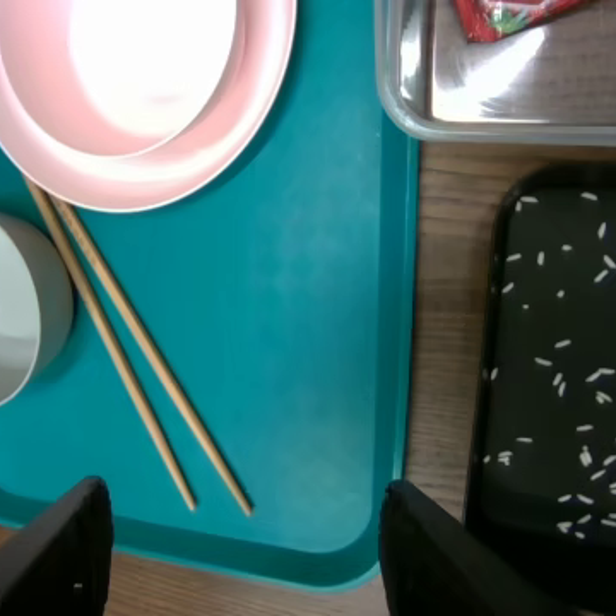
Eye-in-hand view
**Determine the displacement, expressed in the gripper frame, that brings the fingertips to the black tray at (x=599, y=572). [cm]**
right by 17.0 cm; down by 15.5 cm; forward by 11.6 cm

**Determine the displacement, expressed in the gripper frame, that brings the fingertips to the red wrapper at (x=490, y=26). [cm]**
right by 10.3 cm; up by 8.2 cm; forward by 18.9 cm

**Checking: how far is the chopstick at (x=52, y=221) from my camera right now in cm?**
roughly 32.3 cm

